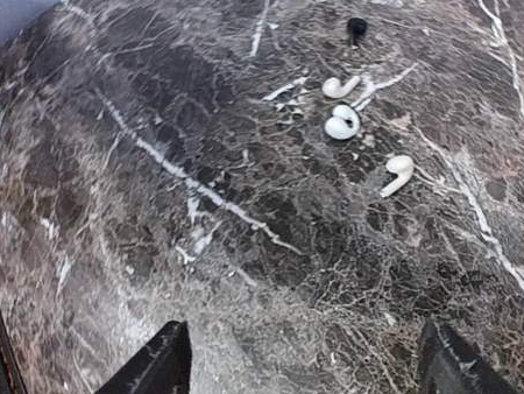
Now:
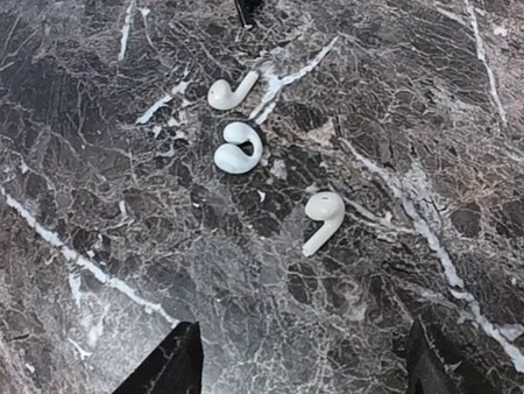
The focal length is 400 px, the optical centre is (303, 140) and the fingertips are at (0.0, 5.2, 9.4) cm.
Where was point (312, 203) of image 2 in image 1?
[391, 162]
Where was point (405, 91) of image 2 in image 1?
[461, 102]
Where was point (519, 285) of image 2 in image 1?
out of view
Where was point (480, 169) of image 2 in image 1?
[508, 158]
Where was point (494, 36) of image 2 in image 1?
out of view
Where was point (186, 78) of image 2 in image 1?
[306, 75]
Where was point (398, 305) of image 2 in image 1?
[444, 239]
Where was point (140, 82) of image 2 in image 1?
[268, 73]
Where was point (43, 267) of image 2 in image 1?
[164, 192]
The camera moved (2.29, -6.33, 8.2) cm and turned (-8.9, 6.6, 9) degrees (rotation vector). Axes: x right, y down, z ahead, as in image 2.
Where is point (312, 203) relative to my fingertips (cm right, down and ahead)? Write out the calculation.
Same point in image 1: (391, 162)
Lens distortion: small
Without the rotation = (391, 162) rotated by (8.9, -6.6, -9) degrees = (342, 90)
Shift in y = 90 - 203 = -113 px
Pixels from centre = 90 - 140 = -50 px
Depth = (focal length * move down - pixels from centre * move ahead) / shift = (400 * (-6.33) - (-50) * 8.2) / (-113) = (-2532 - (-410)) / (-113) = -2122 / (-113) = 18.8 cm
Right of the camera = (x - centre x) * depth / focal length = (312 - 303) * 18.8 / 400 = 0.4 cm
Down from the camera = (y - centre y) * depth / focal length = (203 - 140) * 18.8 / 400 = 3.0 cm
From the fingertips = (right, down, depth) - fingertips = (0.4, 3.0, 18.8) - (0.0, 5.2, 9.4) = (0.4, -2.2, 9.4) cm
Between the fingers? no
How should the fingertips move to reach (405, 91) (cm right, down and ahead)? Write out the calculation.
Same point in image 1: (461, 102)
Lens distortion: small
Without the rotation = (461, 102) rotated by (8.9, -6.6, -9) degrees = (401, 20)
Shift in y = 20 - 91 = -71 px
Pixels from centre = 20 - 140 = -120 px
Depth = (focal length * move down - pixels from centre * move ahead) / shift = (400 * (-6.33) - (-120) * 8.2) / (-71) = (-2532 - (-984)) / (-71) = -1548 / (-71) = 21.8 cm
Right of the camera ~ 5.7 cm
Down from the camera ~ -2.8 cm
From the fingertips = (right, down, depth) - fingertips = (5.7, -2.8, 21.8) - (0.0, 5.2, 9.4) = (5.7, -8.0, 12.4) cm
Between the fingers? no
